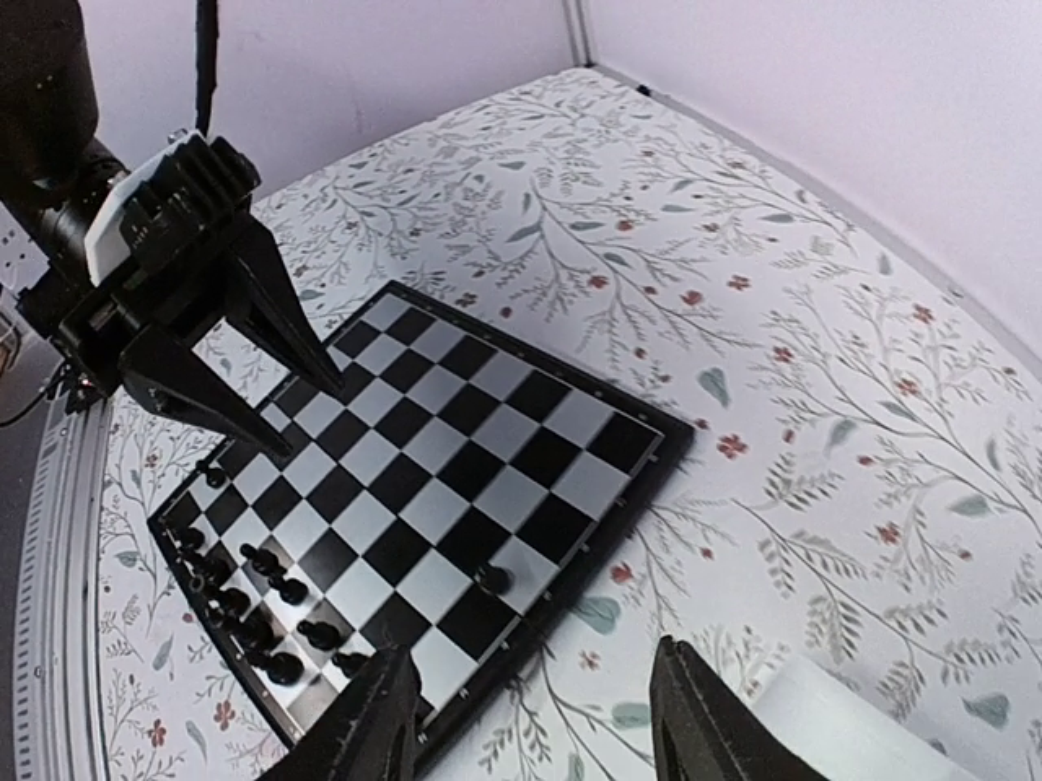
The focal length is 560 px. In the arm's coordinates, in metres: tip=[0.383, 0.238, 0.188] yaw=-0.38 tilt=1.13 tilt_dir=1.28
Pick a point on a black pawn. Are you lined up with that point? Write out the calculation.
Black pawn: at (284, 667)
Where the gripper would land if lowered straight down: (602, 726)
Error right in the picture ≈ -0.166 m
Error up in the picture ≈ 0.027 m
Picture right, in the arm's axes = (cos(yaw), sin(yaw)) = (cos(-0.38), sin(-0.38)) = (0.929, -0.371)
Picture up, in the arm's axes = (-sin(yaw), cos(yaw)) = (0.371, 0.929)
Move = error right × picture right + error up × picture up = -0.166 × (0.929, -0.371) + 0.027 × (0.371, 0.929) = (-0.144, 0.087) m
Target = tip + move = (0.383, 0.238) + (-0.144, 0.087) = (0.239, 0.325) m
Length of the move = √((-0.144)² + 0.087²) = 0.168 m
Lined up (within 0.02 m)? 0.168 ≥ 0.02, so no
